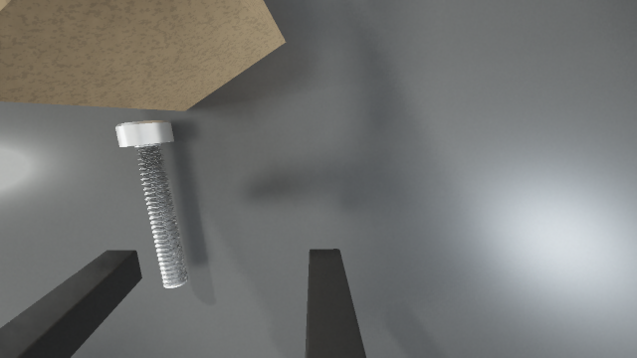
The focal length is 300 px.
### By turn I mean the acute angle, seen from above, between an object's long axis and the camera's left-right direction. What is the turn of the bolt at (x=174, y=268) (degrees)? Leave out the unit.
84

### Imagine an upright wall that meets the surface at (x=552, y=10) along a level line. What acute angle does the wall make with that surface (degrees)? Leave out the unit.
90

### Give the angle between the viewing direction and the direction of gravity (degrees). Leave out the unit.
15

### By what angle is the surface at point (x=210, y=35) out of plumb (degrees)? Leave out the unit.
0

